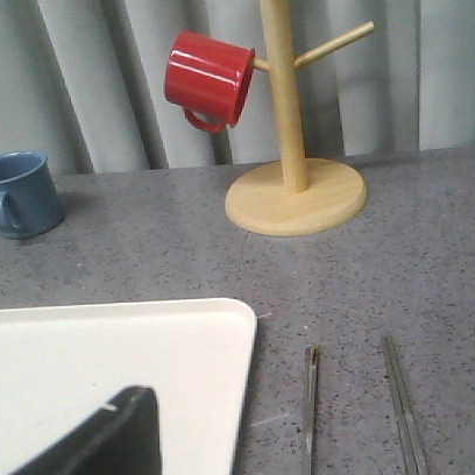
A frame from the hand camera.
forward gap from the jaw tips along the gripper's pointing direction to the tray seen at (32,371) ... 269mm
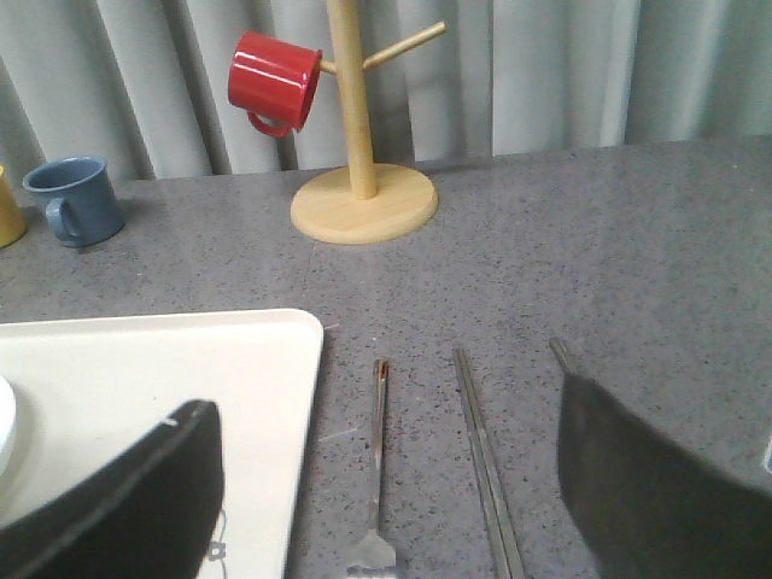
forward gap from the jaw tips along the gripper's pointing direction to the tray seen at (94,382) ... 270mm
